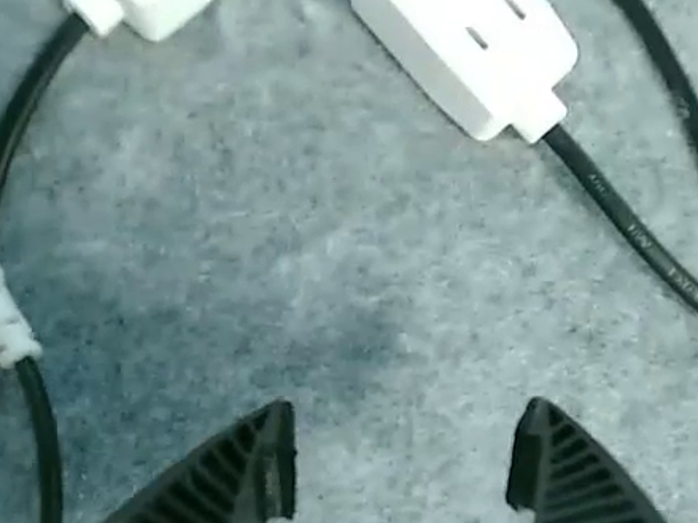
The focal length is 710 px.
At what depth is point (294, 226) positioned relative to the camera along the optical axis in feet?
0.531

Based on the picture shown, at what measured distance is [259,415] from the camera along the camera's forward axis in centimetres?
11.8

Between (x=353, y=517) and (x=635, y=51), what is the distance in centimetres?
13.2

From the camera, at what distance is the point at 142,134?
16.3cm

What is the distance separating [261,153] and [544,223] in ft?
0.222

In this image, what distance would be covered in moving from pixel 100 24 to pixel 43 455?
0.305ft

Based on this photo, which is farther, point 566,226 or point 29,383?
point 566,226

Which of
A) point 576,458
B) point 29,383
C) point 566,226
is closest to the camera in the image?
point 576,458

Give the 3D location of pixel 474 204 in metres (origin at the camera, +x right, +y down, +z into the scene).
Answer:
(0.029, -0.013, 0.167)

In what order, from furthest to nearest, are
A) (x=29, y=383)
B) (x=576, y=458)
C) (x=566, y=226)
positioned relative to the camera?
(x=566, y=226) → (x=29, y=383) → (x=576, y=458)

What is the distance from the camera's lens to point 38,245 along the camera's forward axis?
0.510ft

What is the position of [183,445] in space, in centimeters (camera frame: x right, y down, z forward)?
(-3.5, 3.9, 15.0)

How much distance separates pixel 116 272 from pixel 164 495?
0.070 m

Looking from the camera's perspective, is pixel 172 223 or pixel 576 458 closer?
pixel 576 458

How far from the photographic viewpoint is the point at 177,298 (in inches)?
6.14

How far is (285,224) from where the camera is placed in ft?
0.530

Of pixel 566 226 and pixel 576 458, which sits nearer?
pixel 576 458

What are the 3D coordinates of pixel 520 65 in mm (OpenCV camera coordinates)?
(38, -43, 159)

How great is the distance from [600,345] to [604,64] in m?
0.070

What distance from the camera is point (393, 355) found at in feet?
0.517

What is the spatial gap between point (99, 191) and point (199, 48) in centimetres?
4.1

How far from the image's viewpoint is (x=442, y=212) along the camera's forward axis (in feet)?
0.545

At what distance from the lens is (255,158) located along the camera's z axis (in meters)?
0.164
